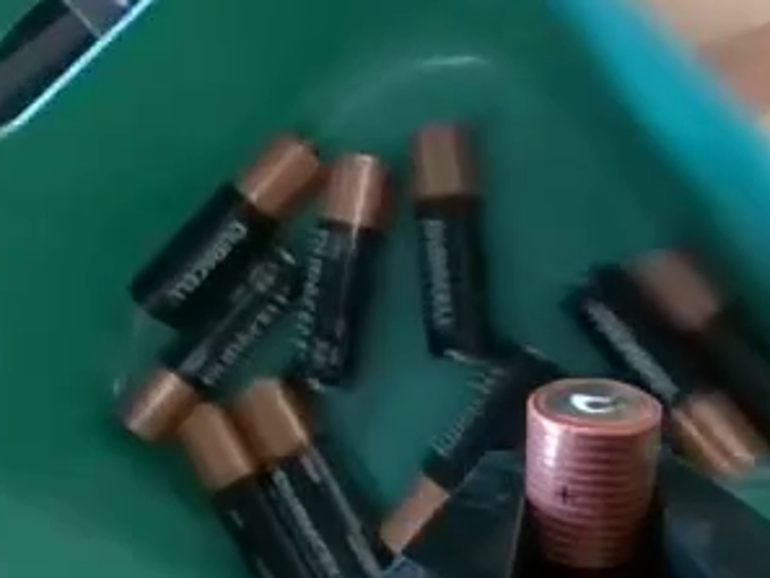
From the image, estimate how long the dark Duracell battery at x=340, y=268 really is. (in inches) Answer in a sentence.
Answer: I'd say 1.9 inches.
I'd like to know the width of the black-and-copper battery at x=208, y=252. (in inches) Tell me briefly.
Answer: Something like 0.6 inches.
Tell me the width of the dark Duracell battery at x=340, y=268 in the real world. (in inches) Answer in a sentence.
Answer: It's about 0.6 inches across.
